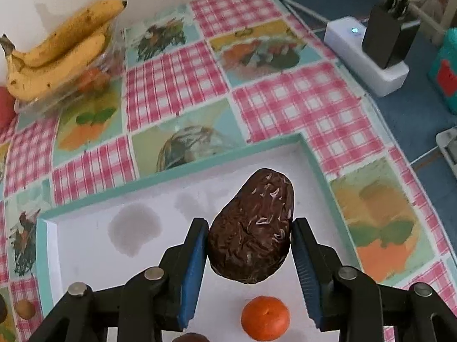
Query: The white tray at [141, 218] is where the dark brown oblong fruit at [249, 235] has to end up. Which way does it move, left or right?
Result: Left.
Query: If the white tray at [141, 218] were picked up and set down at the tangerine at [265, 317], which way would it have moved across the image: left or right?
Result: Right.
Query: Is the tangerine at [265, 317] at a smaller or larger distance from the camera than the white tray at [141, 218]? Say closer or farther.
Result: Closer.
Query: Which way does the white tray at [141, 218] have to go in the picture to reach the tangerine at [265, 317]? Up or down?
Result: Down.
